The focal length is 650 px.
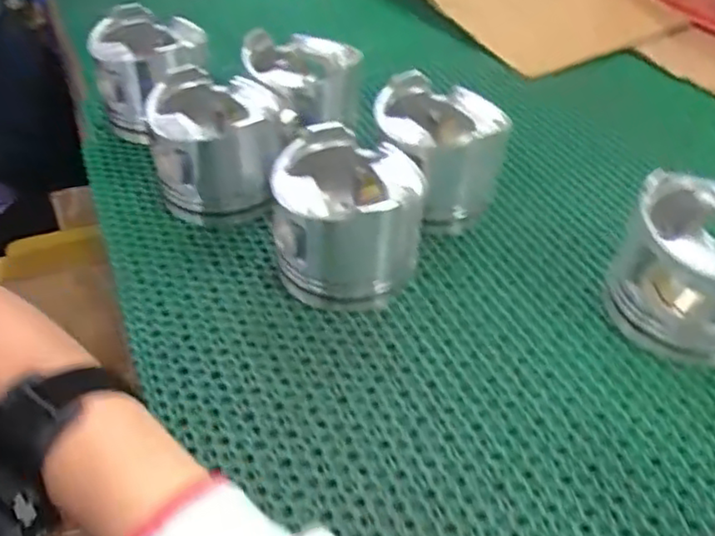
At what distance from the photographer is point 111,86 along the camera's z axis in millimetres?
593

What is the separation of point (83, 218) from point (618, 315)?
25.84 inches

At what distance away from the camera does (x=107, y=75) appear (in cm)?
58.3

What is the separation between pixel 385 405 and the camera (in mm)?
434

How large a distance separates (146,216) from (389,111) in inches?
9.02

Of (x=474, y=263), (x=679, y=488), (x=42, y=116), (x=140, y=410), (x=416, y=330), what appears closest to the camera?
(x=140, y=410)

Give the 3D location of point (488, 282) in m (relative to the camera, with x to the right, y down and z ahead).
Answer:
(0.106, 0.012, 0.529)

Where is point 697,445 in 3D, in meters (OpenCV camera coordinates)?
(0.220, 0.115, 0.428)

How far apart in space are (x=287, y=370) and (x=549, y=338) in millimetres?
198

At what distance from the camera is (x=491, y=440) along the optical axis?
0.42m

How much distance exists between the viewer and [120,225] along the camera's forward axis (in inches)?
21.44

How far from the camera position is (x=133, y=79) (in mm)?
582

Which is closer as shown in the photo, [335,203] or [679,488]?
[679,488]

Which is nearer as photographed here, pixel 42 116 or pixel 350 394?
pixel 350 394

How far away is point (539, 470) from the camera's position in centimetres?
40.7

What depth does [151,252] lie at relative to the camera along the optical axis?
52.7 centimetres

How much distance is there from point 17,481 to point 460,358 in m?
0.30

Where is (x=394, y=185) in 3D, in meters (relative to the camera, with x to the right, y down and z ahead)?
(0.027, -0.061, 0.479)

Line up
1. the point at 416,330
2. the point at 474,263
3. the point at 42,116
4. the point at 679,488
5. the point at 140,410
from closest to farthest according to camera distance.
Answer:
the point at 140,410, the point at 679,488, the point at 416,330, the point at 474,263, the point at 42,116

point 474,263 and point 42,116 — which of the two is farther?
point 42,116

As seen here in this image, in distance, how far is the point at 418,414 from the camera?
43.0 centimetres

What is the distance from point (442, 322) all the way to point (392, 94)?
0.687ft

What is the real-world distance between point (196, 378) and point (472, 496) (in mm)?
196
